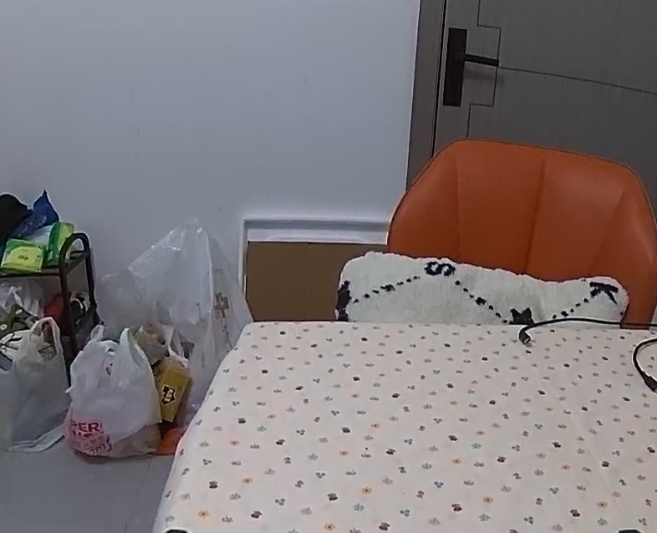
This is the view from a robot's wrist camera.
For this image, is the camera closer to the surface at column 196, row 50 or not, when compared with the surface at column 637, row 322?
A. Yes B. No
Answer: B
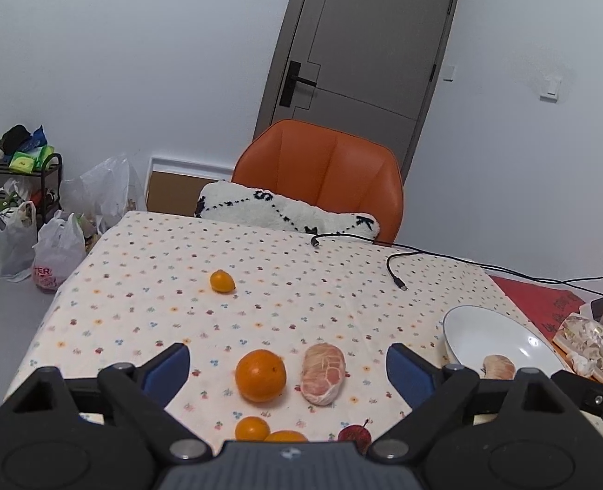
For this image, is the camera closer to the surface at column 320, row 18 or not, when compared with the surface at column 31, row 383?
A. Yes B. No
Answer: B
